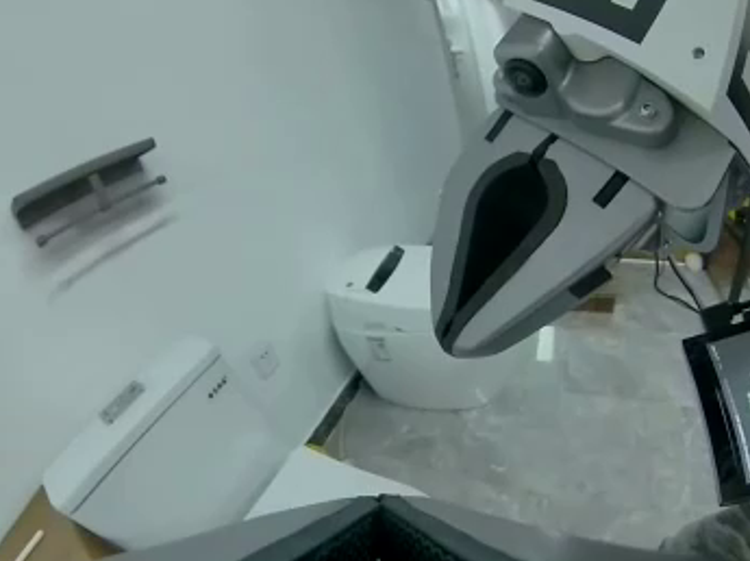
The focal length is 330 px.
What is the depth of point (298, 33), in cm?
89.8
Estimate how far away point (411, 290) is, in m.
0.978
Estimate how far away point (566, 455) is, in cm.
91.7
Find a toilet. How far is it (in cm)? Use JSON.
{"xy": [377, 294], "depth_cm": 98.9}
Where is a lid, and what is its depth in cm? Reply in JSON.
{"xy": [166, 381], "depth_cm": 48.3}
